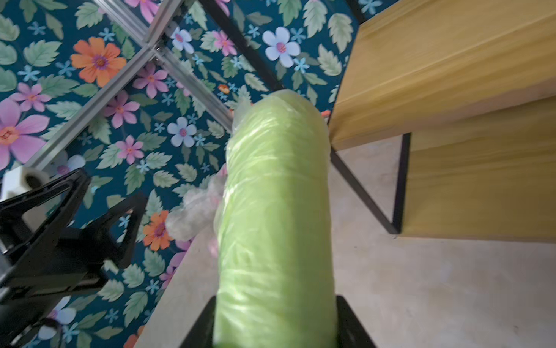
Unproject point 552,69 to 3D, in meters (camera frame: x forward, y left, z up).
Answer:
(0.135, -0.143, 0.051)

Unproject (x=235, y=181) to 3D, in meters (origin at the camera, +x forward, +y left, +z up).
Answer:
(0.107, 0.018, -0.003)

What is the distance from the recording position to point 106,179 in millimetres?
646

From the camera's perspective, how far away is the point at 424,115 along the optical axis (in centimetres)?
17.6

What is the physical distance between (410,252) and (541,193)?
0.428ft

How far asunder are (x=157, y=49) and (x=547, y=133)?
31.61 inches

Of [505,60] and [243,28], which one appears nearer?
[505,60]

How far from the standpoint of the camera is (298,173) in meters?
0.099

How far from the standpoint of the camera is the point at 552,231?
0.761ft

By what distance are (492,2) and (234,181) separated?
233 mm

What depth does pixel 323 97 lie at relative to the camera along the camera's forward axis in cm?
62.2

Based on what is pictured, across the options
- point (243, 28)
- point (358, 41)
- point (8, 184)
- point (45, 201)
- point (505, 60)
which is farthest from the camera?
point (243, 28)

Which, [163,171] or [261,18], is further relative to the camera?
[163,171]

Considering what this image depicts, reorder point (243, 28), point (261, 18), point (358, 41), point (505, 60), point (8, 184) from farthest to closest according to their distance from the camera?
point (243, 28)
point (261, 18)
point (358, 41)
point (8, 184)
point (505, 60)

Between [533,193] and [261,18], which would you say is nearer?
[533,193]

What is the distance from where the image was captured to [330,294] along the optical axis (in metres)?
0.086

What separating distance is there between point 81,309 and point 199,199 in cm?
38.4

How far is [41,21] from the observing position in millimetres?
569

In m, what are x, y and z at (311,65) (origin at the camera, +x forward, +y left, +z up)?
(0.564, -0.073, 0.227)

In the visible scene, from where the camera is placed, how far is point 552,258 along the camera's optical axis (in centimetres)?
22.9

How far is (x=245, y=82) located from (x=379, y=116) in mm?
547

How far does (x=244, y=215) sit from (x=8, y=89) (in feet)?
2.471

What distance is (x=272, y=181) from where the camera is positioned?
0.097 m
